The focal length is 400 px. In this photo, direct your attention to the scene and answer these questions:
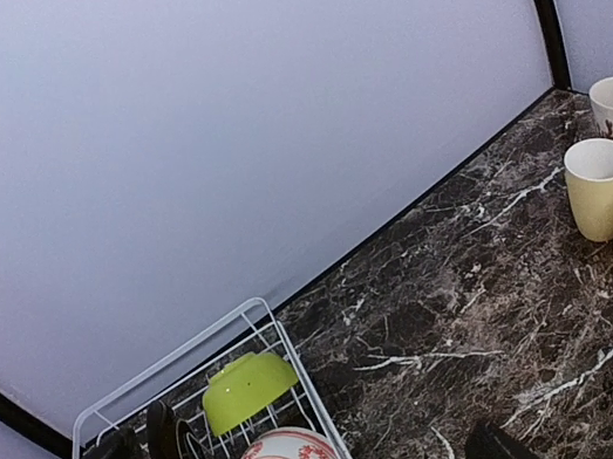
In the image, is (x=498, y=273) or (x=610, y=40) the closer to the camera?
(x=498, y=273)

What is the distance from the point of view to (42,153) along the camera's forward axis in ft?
1.325

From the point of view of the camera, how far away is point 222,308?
0.582 meters

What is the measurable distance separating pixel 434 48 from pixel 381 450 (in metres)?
0.561

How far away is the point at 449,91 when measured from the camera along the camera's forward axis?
607mm

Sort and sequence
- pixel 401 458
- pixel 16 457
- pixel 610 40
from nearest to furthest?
1. pixel 401 458
2. pixel 16 457
3. pixel 610 40

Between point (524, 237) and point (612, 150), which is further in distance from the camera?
point (524, 237)

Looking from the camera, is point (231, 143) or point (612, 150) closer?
point (612, 150)

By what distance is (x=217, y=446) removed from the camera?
1.443 ft

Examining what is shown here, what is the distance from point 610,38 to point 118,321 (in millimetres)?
967

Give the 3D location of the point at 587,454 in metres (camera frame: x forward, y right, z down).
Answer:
(0.248, 0.243, 0.191)

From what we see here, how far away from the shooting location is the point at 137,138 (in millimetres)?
449

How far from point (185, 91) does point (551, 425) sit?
1.737 feet

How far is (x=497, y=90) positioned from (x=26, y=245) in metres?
0.793

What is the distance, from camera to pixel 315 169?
0.562m

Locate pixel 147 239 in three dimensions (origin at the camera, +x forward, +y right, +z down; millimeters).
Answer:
(498, -208, 12)

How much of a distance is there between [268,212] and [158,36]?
0.908 feet

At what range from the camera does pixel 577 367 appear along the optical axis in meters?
0.312

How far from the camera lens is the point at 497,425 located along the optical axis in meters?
0.316

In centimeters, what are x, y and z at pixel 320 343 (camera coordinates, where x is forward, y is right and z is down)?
(50.0, 1.8, 14.6)

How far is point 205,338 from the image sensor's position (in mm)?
588

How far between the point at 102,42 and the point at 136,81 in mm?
64

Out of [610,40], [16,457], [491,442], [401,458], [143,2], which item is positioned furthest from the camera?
[610,40]
